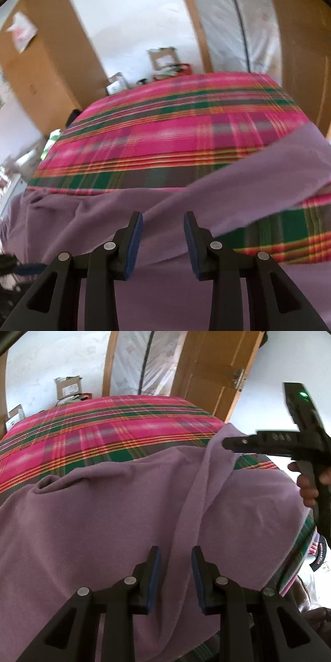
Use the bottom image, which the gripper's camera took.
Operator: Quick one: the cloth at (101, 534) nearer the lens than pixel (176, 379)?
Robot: yep
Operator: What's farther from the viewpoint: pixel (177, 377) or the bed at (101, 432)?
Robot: pixel (177, 377)
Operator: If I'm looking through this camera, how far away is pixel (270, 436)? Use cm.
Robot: 14.0 centimeters
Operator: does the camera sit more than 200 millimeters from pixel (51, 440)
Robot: yep
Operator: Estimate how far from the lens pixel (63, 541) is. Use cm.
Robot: 13.1 centimeters
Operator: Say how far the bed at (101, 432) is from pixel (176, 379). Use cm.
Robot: 168.4 centimeters
